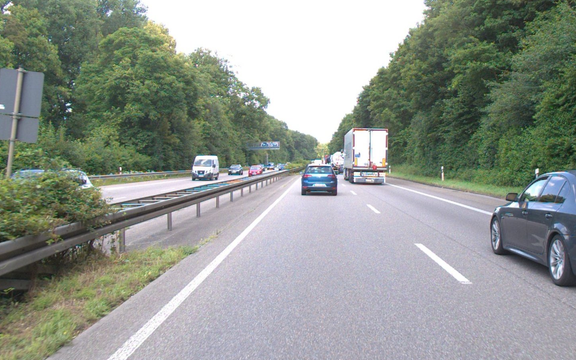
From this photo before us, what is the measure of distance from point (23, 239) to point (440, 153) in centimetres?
5174

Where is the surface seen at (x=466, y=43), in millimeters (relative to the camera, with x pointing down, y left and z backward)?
(-9083, -12403, -44019)

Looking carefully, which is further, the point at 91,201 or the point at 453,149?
the point at 453,149

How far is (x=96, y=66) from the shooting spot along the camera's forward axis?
76.6 meters

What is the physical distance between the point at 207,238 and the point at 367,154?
3453 centimetres

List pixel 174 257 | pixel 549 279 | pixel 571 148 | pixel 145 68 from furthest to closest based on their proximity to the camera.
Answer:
pixel 145 68 > pixel 571 148 > pixel 174 257 > pixel 549 279

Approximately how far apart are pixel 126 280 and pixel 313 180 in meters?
21.9

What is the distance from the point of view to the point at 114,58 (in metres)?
75.4

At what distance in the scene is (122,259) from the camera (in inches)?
402

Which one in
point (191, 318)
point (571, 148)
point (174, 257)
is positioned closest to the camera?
point (191, 318)

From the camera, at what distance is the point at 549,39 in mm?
31962

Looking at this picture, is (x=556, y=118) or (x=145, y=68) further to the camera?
(x=145, y=68)

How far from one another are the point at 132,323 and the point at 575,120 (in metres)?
27.5

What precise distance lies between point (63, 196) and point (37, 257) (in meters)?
1.73

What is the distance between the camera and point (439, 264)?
9722mm

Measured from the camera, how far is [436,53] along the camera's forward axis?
55319 mm

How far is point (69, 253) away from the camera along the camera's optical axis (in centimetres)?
916

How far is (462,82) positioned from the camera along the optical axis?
45.5 m

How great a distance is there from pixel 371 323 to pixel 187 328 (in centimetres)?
174

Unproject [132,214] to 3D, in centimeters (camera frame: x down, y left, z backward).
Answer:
(60, 281, -1195)

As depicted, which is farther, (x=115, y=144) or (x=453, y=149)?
(x=115, y=144)

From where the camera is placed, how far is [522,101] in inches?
1317

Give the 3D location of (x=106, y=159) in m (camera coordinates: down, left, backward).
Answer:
(-1.74, 15.54, -56.48)
